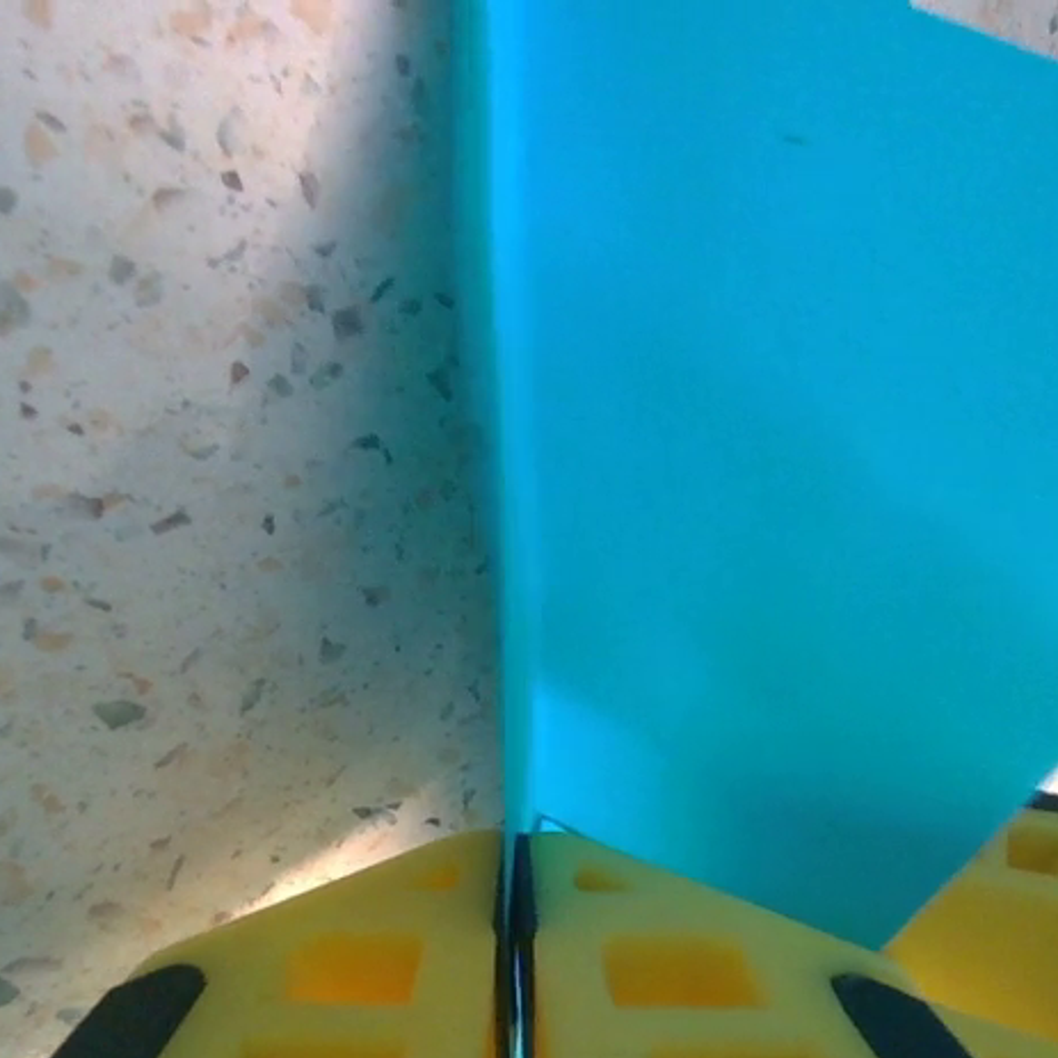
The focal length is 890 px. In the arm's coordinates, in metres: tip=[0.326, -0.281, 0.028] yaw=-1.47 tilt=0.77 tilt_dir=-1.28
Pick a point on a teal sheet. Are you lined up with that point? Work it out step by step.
Teal sheet: at (803, 606)
Spot straight below the gripper: (414, 799)
Offset right in the picture ≈ 0.043 m
Offset up in the picture ≈ 0.019 m
Picture right, in the arm's axes = (cos(yaw), sin(yaw)) = (cos(-1.47), sin(-1.47)) = (0.101, -0.995)
Picture up, in the arm's axes = (-sin(yaw), cos(yaw)) = (0.995, 0.101)
Move = offset right * picture right + offset up * picture up = 0.043 * (0.101, -0.995) + 0.019 * (0.995, 0.101) = (0.023, -0.041) m
Target = tip + move = (0.326, -0.281) + (0.023, -0.041) = (0.349, -0.322) m
Distance to move = sqrt(0.023^2 + (-0.041)^2) = 0.047 m
Lined up (within 0.02 m)? 0.047 >= 0.02, so no
